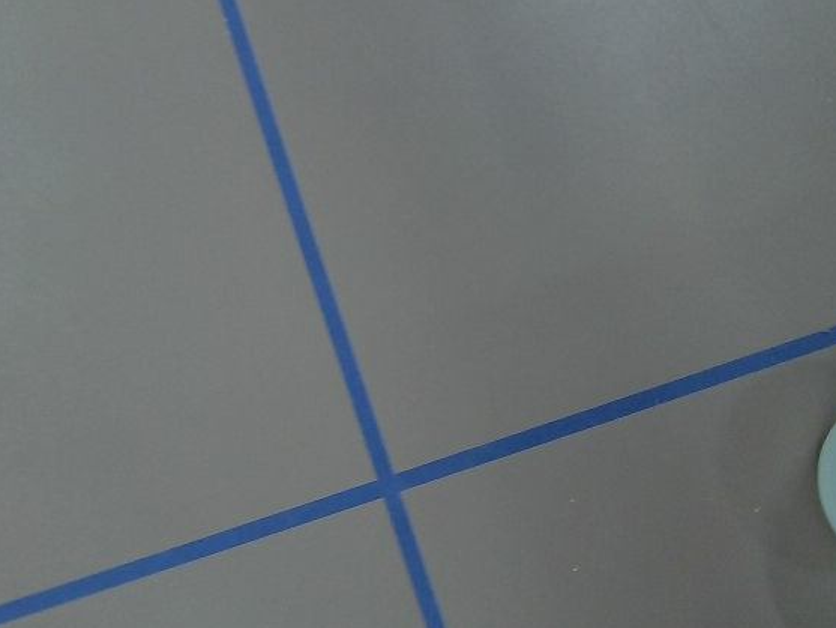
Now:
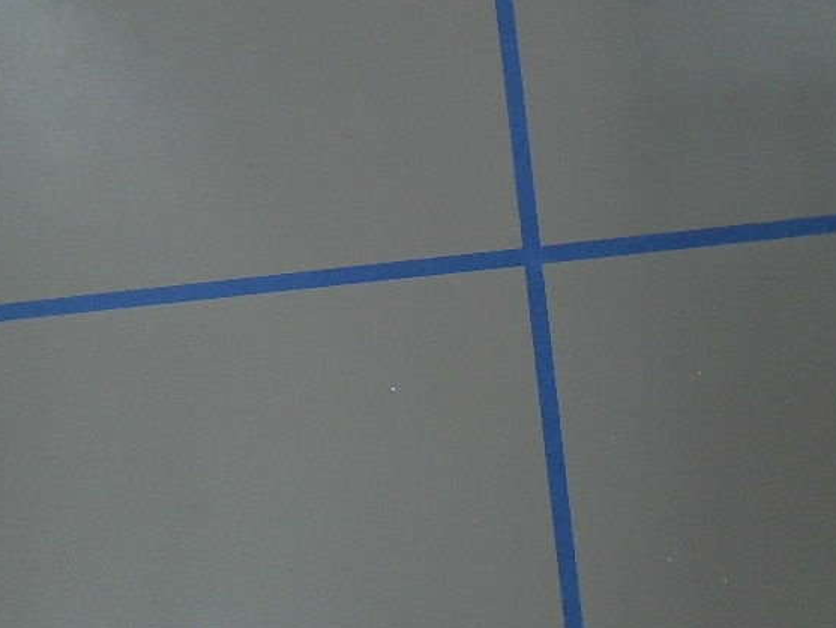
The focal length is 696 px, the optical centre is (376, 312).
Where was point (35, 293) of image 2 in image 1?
out of view
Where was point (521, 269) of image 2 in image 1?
[381, 501]
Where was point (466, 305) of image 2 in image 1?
[333, 551]
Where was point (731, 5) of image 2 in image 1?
[521, 207]
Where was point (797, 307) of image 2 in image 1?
[650, 481]
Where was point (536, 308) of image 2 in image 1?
[404, 538]
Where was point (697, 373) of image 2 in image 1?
[572, 569]
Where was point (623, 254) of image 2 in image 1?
[476, 465]
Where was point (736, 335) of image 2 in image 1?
[600, 522]
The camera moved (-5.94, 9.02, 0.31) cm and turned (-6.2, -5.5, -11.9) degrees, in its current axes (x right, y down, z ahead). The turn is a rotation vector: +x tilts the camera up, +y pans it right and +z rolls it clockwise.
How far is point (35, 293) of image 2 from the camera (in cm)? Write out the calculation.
Match in image 1: out of view, so can't triangulate
Estimated depth: about 41.6 cm
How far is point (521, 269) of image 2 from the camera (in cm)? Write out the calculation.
Match in image 1: (381, 501)
Lens distortion: small
Without the rotation = (381, 501) rotated by (6.2, 5.5, 11.9) degrees = (416, 427)
Shift in y = 427 - 269 = 158 px
Pixels from centre = 427 - 312 = 115 px
Depth = (focal length * move down - pixels from centre * move ahead) / shift = (696 * 9.02 - 115 * 0.31) / 158 = (6277.92 - 35.65) / 158 = 6242.27 / 158 = 39.5 cm
